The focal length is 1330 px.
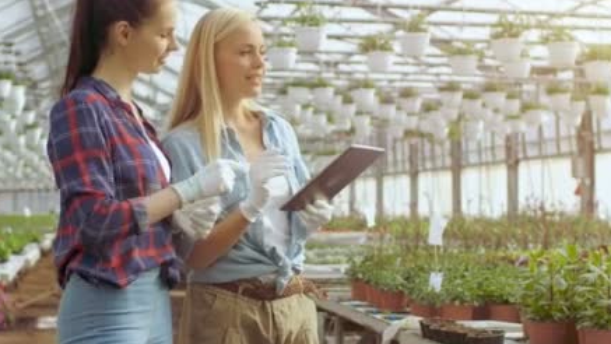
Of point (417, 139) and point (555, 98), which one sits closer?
point (555, 98)

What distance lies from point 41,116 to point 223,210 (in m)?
28.2

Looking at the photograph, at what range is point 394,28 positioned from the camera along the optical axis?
48.0 feet

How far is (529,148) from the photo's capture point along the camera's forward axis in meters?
20.6

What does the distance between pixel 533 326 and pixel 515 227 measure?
432 cm

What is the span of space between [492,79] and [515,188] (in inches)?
174

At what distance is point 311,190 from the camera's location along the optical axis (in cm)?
227

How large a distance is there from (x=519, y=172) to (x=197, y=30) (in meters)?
19.7

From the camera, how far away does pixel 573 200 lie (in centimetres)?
1922

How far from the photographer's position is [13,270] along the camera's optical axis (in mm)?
10090

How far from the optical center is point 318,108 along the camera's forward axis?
18164 millimetres

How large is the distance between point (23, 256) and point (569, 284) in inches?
331

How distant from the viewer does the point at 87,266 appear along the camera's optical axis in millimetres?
2021

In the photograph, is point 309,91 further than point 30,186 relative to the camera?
No

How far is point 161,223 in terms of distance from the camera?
2131 millimetres

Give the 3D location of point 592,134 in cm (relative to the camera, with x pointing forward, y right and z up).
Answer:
(1677, 360, 47)

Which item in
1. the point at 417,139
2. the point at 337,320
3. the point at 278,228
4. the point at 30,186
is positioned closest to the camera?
the point at 278,228

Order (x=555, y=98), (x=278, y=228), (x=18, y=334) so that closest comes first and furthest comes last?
(x=278, y=228)
(x=18, y=334)
(x=555, y=98)

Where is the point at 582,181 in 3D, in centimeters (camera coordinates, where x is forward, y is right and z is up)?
(1636, 339, -11)

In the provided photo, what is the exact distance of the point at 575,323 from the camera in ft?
12.8

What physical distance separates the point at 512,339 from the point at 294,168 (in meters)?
2.04

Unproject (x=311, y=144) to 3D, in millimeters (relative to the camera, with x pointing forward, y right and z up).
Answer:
(31562, 133, 647)
